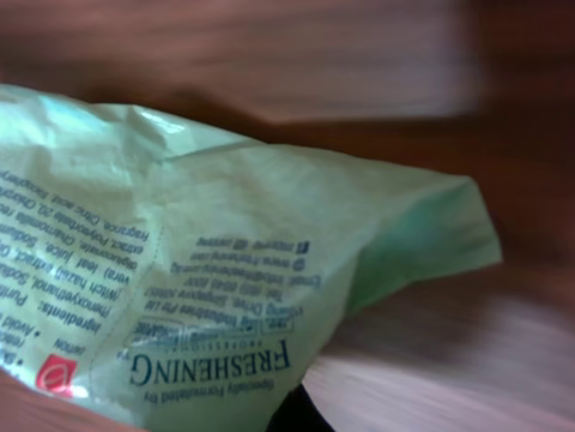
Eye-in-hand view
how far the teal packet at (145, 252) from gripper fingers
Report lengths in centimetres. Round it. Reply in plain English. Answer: I'd put it at 4 cm.
